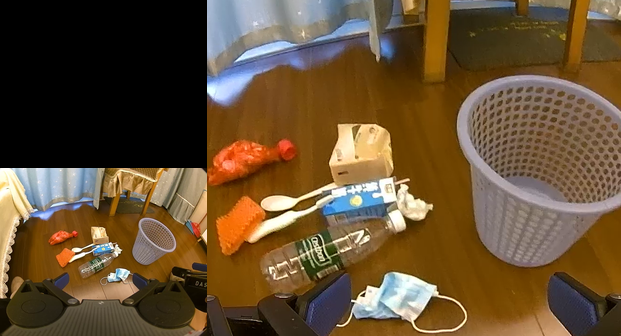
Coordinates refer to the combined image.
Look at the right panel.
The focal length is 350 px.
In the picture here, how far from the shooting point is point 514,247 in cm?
45.8

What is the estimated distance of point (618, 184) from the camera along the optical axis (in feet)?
1.334

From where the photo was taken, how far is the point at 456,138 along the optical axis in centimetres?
69.5

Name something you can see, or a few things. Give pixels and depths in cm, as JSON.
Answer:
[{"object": "lavender perforated plastic waste basket", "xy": [550, 167], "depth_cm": 53.2}]

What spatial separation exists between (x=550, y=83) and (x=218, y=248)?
599 mm

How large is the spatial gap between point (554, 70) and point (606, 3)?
1.708ft

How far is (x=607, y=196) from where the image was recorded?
0.433 m

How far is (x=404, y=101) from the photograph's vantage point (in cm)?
77.8

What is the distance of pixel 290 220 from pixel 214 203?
20.0 cm

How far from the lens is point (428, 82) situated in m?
0.818

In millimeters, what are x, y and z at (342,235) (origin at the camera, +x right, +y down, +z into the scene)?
(-103, 94, 491)

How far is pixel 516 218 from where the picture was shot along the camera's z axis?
391 mm

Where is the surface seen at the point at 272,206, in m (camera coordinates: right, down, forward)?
(-0.246, 0.063, 0.580)

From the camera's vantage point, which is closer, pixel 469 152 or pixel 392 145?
pixel 469 152

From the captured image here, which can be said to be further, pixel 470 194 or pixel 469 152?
pixel 470 194

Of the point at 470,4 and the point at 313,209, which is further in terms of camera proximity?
the point at 470,4

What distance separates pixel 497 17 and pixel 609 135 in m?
0.765

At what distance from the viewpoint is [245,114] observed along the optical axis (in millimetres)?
785
